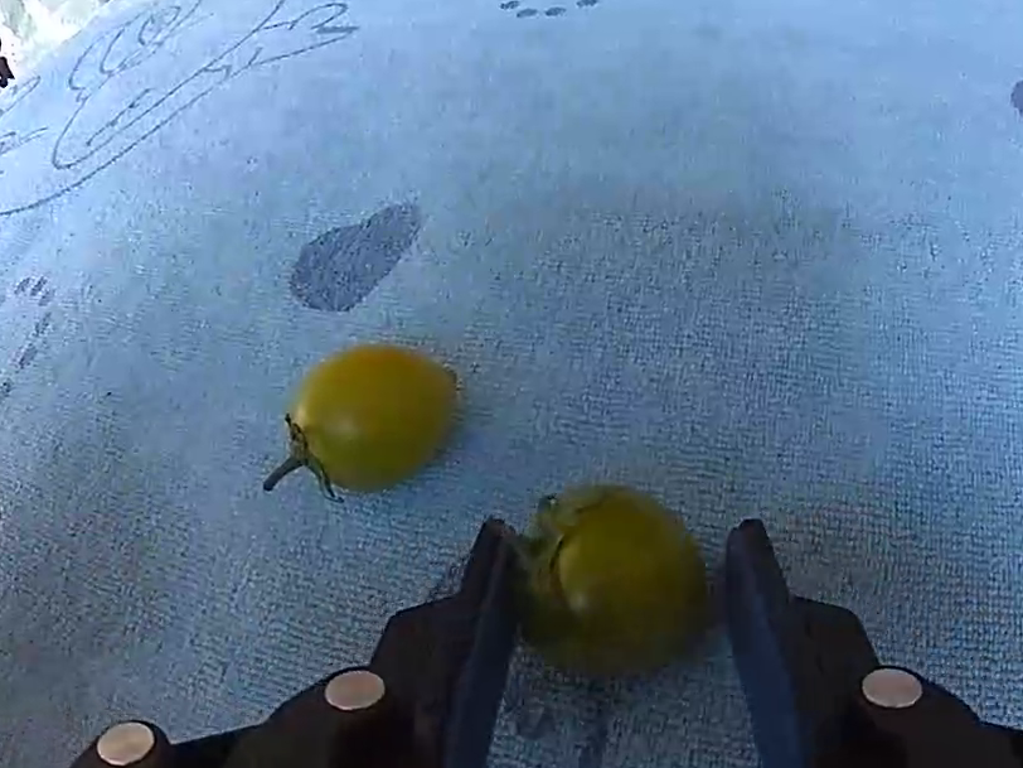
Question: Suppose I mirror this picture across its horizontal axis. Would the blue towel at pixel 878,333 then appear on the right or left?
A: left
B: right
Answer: B: right

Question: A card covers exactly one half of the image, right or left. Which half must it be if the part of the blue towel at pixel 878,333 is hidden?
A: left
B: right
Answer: B: right

